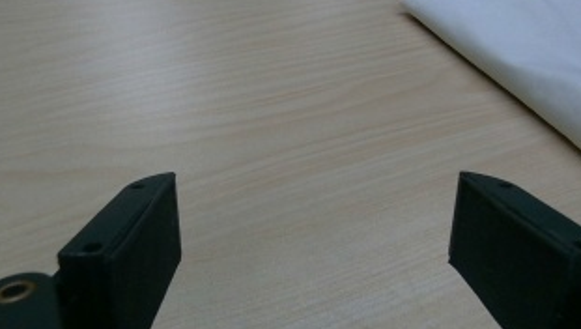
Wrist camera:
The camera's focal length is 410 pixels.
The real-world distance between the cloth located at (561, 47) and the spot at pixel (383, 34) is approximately 11.4 cm.
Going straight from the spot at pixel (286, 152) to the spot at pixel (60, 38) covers 17.5 cm.
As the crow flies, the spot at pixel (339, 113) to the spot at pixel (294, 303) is 11.7 cm.
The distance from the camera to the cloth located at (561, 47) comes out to 26.3 cm.
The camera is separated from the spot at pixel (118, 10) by 29.1 cm.
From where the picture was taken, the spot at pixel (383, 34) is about 29.9 cm away.
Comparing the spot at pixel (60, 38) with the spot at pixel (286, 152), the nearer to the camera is the spot at pixel (286, 152).
